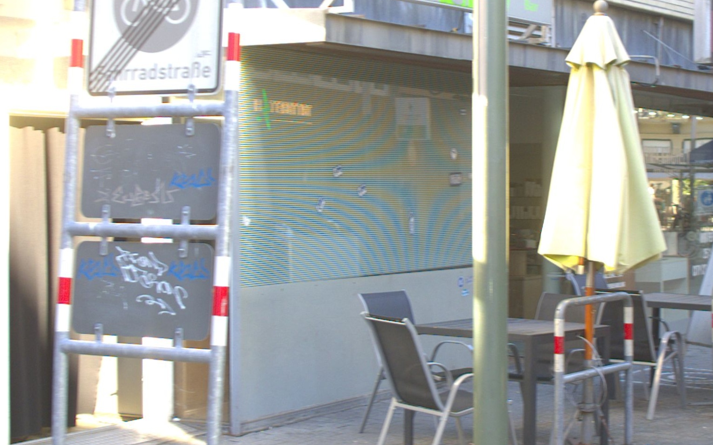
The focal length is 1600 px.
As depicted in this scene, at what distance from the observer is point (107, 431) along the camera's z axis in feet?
33.8

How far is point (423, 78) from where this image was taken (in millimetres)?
12043

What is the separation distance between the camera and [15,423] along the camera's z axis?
29.7 feet

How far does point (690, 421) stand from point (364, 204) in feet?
8.90

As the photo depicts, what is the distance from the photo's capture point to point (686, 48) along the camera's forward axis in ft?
53.1

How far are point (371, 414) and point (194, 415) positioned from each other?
1405 millimetres

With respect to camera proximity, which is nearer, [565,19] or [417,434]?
[417,434]

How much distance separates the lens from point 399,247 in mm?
11731

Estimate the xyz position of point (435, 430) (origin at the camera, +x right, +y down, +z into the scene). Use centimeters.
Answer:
(52, 137, 1059)

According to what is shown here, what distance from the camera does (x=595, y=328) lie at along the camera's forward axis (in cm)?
947

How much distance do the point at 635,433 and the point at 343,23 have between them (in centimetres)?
308

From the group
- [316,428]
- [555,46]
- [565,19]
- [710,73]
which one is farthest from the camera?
[710,73]

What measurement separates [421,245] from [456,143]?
96cm

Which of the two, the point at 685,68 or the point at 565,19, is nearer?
the point at 565,19

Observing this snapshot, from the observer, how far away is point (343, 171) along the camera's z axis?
36.1 feet

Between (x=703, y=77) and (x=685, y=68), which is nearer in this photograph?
(x=703, y=77)

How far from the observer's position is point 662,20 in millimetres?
15725

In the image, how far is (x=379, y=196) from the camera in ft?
37.6

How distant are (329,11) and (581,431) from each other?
324cm

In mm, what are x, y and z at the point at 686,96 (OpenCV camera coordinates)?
(3313, -1260, 16157)

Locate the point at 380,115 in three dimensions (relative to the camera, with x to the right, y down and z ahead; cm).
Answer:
(17, -76, 1143)

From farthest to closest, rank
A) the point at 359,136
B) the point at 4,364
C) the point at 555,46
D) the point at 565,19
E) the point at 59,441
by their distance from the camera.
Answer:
the point at 565,19, the point at 555,46, the point at 359,136, the point at 59,441, the point at 4,364

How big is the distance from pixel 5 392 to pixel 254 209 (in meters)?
2.08
